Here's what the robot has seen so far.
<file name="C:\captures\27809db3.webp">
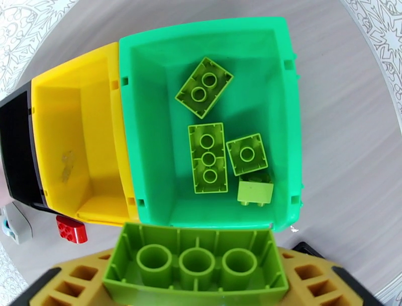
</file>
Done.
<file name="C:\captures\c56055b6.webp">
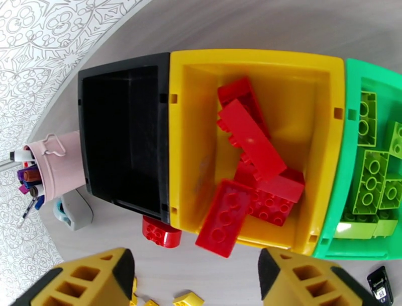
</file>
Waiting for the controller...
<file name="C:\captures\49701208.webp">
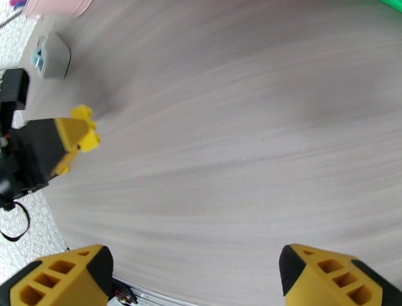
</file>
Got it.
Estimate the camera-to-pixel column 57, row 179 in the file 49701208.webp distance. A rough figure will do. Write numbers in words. forty-two centimetres
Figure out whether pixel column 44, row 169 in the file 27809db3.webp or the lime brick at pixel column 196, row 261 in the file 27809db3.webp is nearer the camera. the lime brick at pixel column 196, row 261 in the file 27809db3.webp
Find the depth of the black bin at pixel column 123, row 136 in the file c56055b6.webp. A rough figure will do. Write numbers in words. twenty-six centimetres
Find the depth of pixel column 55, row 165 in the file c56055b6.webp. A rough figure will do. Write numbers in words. twenty-three centimetres
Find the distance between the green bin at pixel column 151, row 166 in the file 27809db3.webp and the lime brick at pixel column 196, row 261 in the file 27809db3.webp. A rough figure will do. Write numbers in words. ten centimetres
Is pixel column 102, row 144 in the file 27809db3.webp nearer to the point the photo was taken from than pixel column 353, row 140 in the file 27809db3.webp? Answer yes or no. no
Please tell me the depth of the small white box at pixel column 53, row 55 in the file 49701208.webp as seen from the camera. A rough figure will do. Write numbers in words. twenty-four centimetres
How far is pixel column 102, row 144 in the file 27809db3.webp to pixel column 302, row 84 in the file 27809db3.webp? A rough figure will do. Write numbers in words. twenty-three centimetres
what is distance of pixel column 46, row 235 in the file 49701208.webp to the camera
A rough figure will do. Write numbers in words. fifty-seven centimetres
